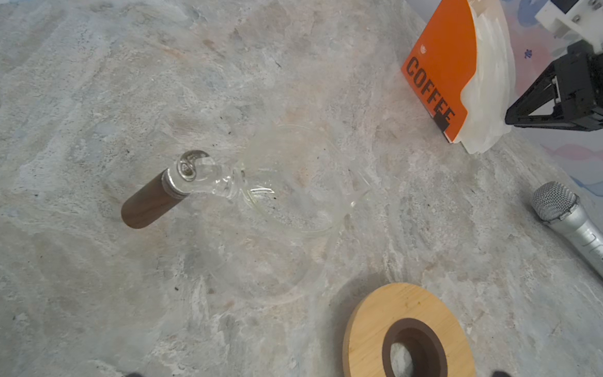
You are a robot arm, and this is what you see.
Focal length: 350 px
Input: depth of the spot at (245, 223)
No need to be exact.
Output: 31 cm
Input: Find the real distance, not the image one, between the spot at (50, 156) and the spot at (259, 247). No need to be exact.
Output: 18 cm
Input: Taking the spot at (259, 247) as the reference, how far behind it is the spot at (334, 72) in depth? No need to be exact.
Output: 14 cm
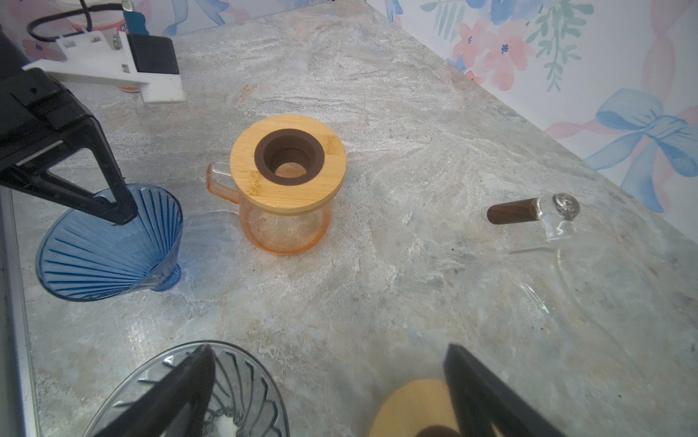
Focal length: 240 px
Input: depth of the spot at (435, 211)
No need to be exact.
Output: 32 cm
Input: Find the real distance, not the image one, between the spot at (616, 292) and the spot at (377, 94). No need to be exact.
Output: 41 cm
Input: Taking the spot at (417, 156) as the reference, how far behind it is the spot at (377, 94) in depth? No need to be exact.
Output: 7 cm
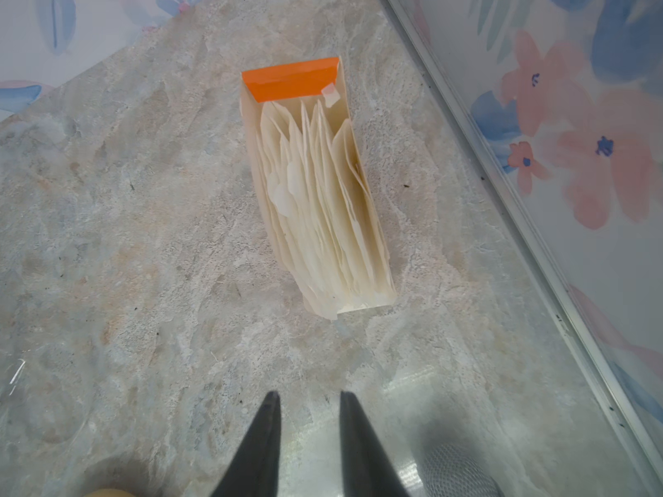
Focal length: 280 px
Input: depth of the spot at (101, 295)
No need to be exact.
Output: 27 cm
Input: Find the real distance, not the image one, between the spot at (260, 470) and the spot at (101, 295). No need to be exact.
Output: 31 cm
Input: Taking the spot at (260, 470) as the reference, how far behind it is the spot at (463, 326) in depth? No need to be exact.
Output: 18 cm
